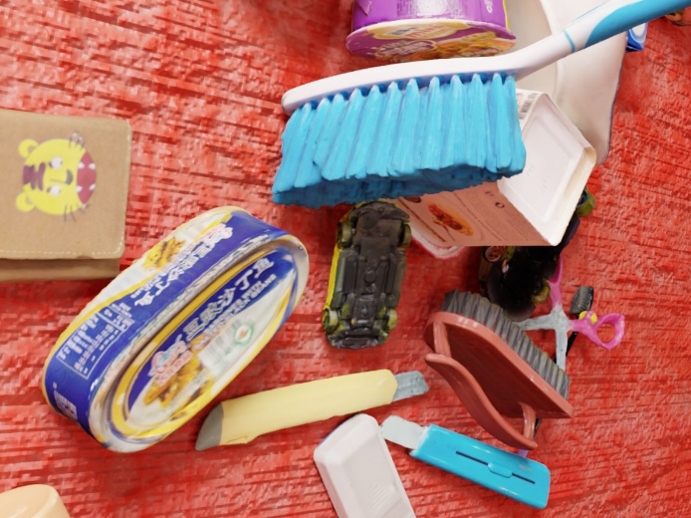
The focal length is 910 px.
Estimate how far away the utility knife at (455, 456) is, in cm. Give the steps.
Edges: (381, 426), (549, 489)
True size across the line of sight: about 13.6 cm
Apparent size = sqrt((549 - 381)^2 + (489 - 426)^2) = 179 px
Distance = focal length * true size / apparent size = 910 * 13.6 / 179 = 69.1 cm
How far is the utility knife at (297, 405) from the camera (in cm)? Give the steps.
Edges: (199, 431), (421, 374)
True size across the line of sight: about 15.1 cm
Apparent size = sqrt((421 - 199)^2 + (431 - 374)^2) = 229 px
Distance = focal length * true size / apparent size = 910 * 15.1 / 229 = 60.0 cm
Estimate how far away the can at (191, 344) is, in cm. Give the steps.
Edges: (77, 424), (276, 226)
True size across the line of sight: about 15.3 cm
Apparent size = sqrt((276 - 77)^2 + (424 - 226)^2) = 281 px
Distance = focal length * true size / apparent size = 910 * 15.3 / 281 = 49.5 cm
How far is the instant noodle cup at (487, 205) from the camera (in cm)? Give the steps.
Edges: (437, 256), (578, 130)
True size across the line of sight: about 12.9 cm
Apparent size = sqrt((578 - 437)^2 + (256 - 130)^2) = 189 px
Distance = focal length * true size / apparent size = 910 * 12.9 / 189 = 62.1 cm
